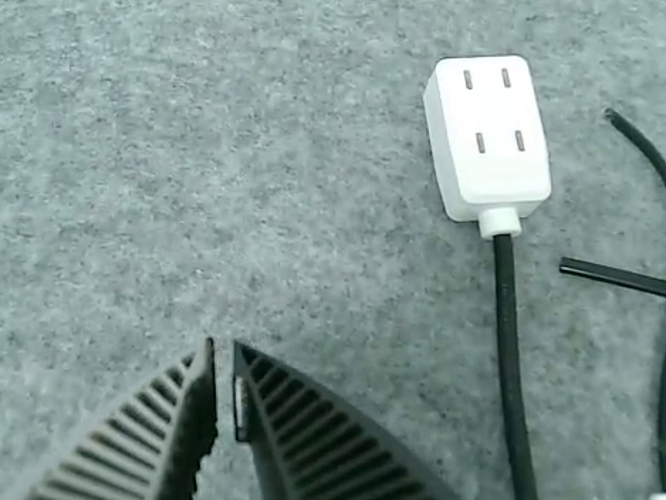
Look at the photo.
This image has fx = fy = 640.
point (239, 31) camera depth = 18.3 cm.
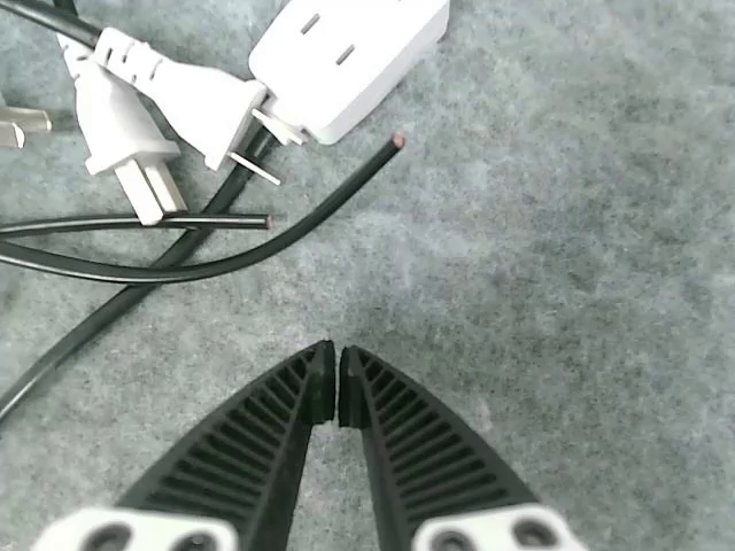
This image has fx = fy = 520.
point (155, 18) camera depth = 15.0 cm.
